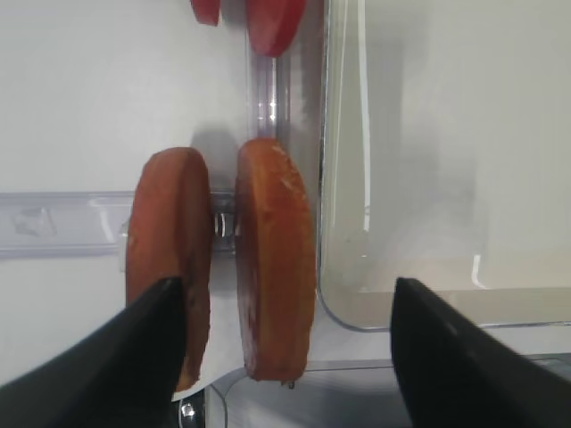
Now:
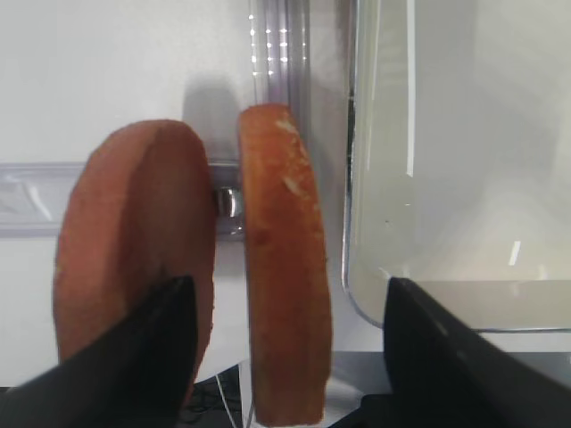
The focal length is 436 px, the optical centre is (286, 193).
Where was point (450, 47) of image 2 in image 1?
[391, 107]
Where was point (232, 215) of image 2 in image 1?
[224, 235]
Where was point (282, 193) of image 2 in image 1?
[280, 189]
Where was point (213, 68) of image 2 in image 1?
[216, 116]
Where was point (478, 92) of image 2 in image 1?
[414, 140]
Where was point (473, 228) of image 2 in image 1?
[416, 247]
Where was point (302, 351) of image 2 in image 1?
[295, 295]
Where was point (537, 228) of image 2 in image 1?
[465, 247]
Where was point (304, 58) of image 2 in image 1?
[286, 111]
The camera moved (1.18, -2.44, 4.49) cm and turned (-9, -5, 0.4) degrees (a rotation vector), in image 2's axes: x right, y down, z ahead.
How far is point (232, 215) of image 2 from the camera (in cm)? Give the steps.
Same point in image 1: (224, 235)
Lens distortion: small
Corrected for the turn = (224, 235) rotated by (9, 5, -0.4) degrees = (263, 167)
Disparity in y = 167 − 215 = -48 px
Pixels from centre = 167 − 193 = -26 px
Depth = (focal length × move down − pixels from centre × move ahead) / disparity = (436 × (-2.44) − (-26) × 4.49) / (-48) = (-1063.84 − (-116.74)) / (-48) = -947.1 / (-48) = 19.7 cm
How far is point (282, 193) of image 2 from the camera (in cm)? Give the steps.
Same point in image 1: (280, 189)
Lens distortion: small
Corrected for the turn = (280, 189) rotated by (9, 5, -0.4) degrees = (318, 120)
Disparity in y = 120 − 193 = -73 px
Pixels from centre = 120 − 193 = -73 px
Depth = (focal length × move down − pixels from centre × move ahead) / disparity = (436 × (-2.44) − (-73) × 4.49) / (-73) = (-1063.84 − (-327.77)) / (-73) = -736.07 / (-73) = 10.1 cm
